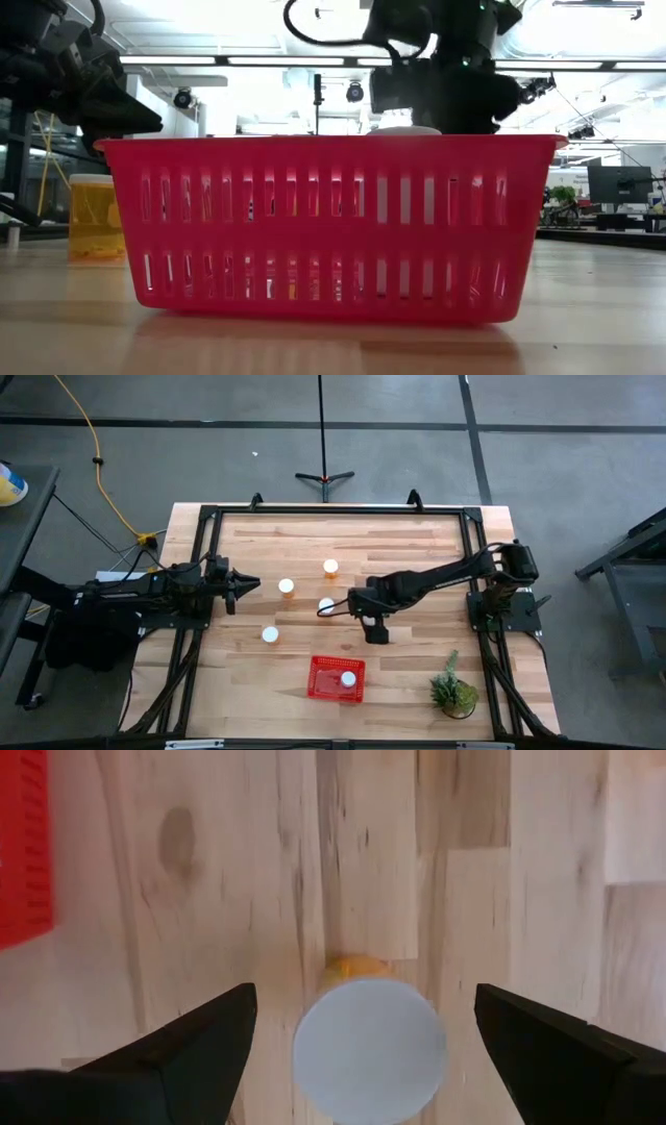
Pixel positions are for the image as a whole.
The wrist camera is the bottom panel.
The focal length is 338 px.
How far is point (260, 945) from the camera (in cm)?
15.8
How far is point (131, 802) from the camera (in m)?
0.151
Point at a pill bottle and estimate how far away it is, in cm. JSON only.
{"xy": [370, 1048], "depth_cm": 9.3}
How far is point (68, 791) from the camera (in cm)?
15.0
